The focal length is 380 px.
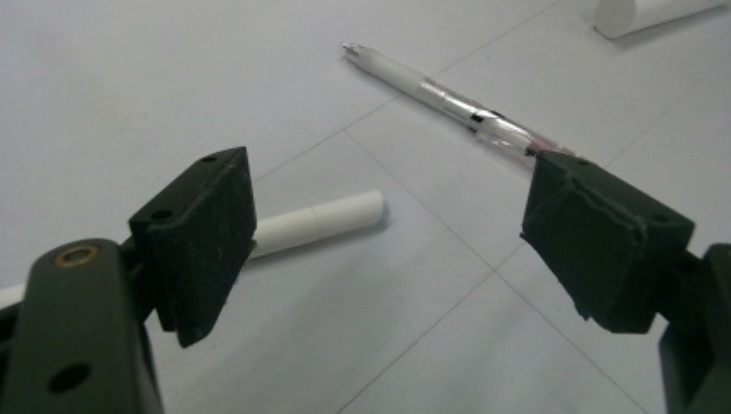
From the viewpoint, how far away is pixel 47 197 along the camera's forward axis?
6.21 inches

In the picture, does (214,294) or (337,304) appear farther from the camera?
(337,304)

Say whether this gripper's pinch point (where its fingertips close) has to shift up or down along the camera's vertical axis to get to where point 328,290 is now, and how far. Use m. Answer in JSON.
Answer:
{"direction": "down", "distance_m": 0.035}

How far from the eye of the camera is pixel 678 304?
6.6cm

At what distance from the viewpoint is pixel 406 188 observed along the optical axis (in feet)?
0.523

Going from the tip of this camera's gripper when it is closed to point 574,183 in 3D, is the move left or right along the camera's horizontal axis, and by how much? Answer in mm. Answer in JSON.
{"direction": "right", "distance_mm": 41}

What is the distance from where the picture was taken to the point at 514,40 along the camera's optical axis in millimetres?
213

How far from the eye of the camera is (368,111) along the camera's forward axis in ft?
0.605

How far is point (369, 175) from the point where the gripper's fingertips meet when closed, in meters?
0.057

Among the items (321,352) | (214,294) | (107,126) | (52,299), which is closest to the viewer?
(52,299)

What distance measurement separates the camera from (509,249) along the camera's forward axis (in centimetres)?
14.4

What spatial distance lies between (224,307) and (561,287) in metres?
0.121

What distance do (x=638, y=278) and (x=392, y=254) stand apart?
85 mm

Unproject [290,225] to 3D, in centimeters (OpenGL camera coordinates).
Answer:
(-2.8, -0.7, -13.9)

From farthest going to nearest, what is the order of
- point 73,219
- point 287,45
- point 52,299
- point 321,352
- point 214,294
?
point 287,45
point 73,219
point 321,352
point 214,294
point 52,299

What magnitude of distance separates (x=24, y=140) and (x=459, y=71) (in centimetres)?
21.6

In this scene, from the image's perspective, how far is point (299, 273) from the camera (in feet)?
0.458

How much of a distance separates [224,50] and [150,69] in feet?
0.133

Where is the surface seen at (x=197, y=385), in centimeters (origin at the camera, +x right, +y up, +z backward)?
(-5.4, -5.7, -11.9)

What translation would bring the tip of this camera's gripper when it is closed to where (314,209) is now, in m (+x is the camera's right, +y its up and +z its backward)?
(-0.024, -0.006, -0.035)

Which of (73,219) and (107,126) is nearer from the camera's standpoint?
(73,219)

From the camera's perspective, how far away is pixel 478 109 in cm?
17.6

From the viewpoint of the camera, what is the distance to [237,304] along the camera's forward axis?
13.3 cm

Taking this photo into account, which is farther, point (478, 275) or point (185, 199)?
point (478, 275)

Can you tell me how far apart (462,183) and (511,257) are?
0.122ft

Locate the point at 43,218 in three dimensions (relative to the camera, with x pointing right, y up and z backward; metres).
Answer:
(-0.132, -0.005, -0.152)

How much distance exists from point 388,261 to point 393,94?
0.093 m
